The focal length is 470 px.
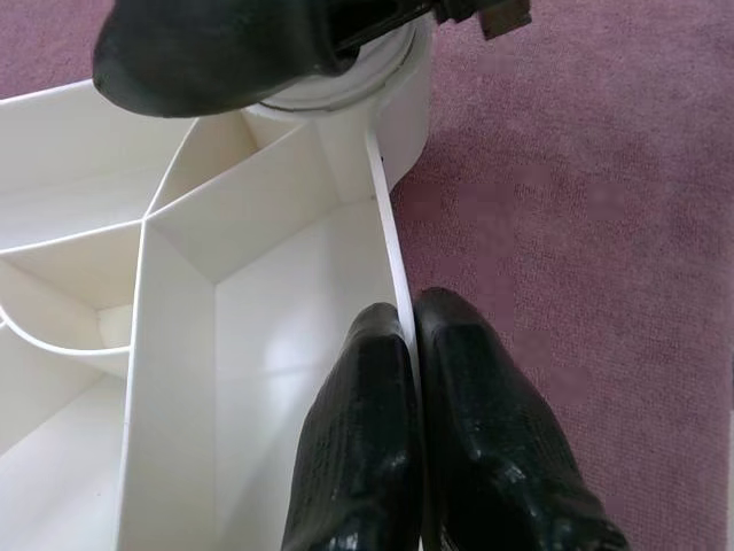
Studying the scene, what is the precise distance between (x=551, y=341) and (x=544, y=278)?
0.075ft

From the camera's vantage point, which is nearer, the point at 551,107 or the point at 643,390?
the point at 643,390

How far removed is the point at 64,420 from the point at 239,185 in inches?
4.37

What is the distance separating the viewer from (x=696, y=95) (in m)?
0.192

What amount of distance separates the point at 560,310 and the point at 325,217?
0.094 meters

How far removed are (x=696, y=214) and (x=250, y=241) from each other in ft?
0.537

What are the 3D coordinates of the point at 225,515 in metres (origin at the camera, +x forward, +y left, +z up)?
(0.138, 0.044, -0.072)

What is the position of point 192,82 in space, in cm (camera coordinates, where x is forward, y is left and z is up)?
(8.0, 3.1, 3.3)

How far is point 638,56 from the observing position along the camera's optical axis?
0.206 metres

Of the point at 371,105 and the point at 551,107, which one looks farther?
the point at 551,107

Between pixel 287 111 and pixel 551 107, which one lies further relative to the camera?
pixel 551 107

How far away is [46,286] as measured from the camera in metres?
0.178

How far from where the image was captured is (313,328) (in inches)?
6.39

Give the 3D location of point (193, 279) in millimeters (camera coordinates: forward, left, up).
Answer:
(168, 64, -2)

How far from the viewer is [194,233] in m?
0.161

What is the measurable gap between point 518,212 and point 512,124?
0.044 metres

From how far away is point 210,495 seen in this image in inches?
5.46

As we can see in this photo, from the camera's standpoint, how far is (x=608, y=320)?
157 mm

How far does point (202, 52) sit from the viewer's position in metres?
0.074

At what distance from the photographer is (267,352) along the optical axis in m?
0.160

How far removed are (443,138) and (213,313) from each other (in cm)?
11.7
